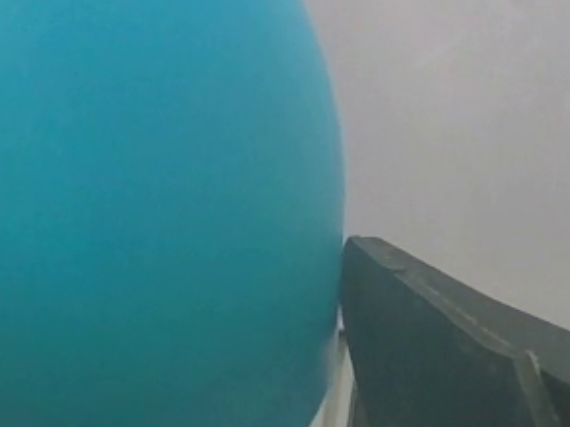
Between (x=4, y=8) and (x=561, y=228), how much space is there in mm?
618

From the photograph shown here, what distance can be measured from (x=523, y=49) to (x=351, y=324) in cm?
47.1

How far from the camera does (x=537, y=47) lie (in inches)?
22.69

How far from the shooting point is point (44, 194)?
0.101m

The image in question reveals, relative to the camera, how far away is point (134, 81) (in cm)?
10.0

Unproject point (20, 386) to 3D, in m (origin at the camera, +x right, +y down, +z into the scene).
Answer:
(-0.036, 0.024, 0.112)

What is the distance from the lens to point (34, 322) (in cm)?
10.7

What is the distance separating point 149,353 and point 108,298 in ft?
0.034

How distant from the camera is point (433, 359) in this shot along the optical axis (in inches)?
4.45

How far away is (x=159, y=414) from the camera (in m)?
0.119

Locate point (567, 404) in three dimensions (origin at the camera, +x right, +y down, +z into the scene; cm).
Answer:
(2.4, 1.7, 8.4)

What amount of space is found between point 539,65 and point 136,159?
52.1 centimetres

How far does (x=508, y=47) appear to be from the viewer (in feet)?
1.900

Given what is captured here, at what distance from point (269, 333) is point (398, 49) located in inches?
19.31

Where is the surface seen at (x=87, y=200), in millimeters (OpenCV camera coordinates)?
(-25, -1, 103)

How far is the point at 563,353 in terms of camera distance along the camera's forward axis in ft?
0.322

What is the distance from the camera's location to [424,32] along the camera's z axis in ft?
1.903
